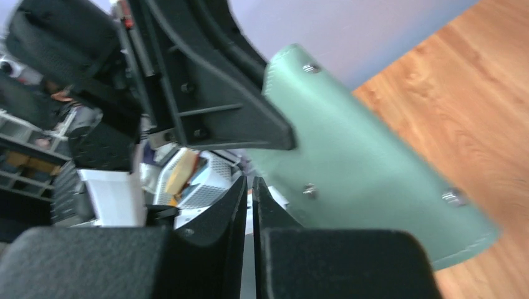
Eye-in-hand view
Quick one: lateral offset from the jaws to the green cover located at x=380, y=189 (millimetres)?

51 millimetres right

